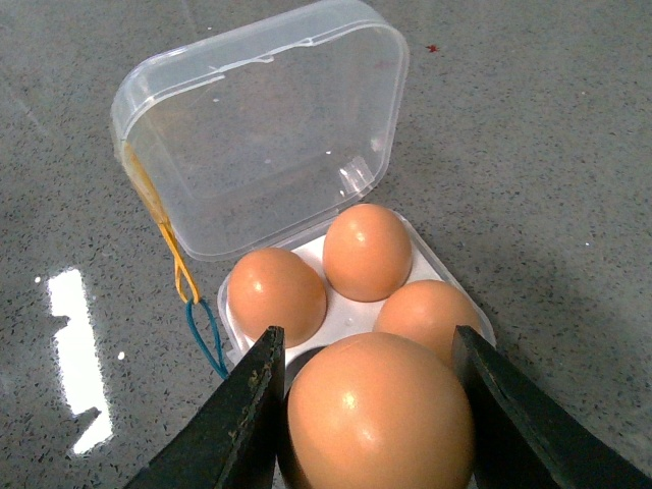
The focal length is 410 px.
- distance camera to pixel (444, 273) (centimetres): 18
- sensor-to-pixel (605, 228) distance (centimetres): 23
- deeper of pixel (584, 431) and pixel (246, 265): pixel (246, 265)
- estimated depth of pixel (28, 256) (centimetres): 25
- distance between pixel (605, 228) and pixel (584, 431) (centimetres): 21
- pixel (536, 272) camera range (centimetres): 22
